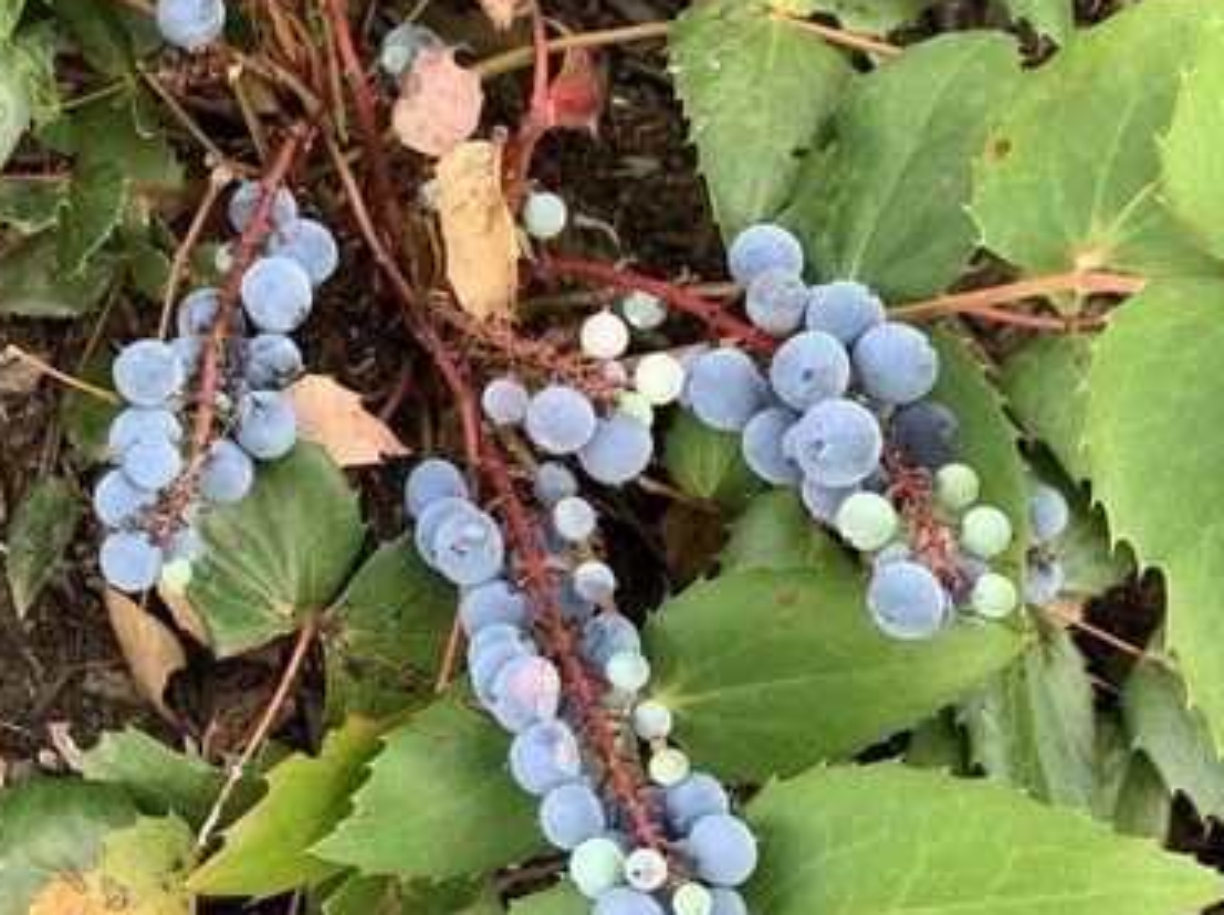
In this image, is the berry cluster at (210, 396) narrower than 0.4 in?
No
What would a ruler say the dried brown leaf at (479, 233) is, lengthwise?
0.9 in
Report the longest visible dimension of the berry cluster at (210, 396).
2.1 in
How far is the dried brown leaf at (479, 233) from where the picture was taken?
18.8 in
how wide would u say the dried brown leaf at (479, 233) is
0.4 in
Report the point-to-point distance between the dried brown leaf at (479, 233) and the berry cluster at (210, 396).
2.1 in
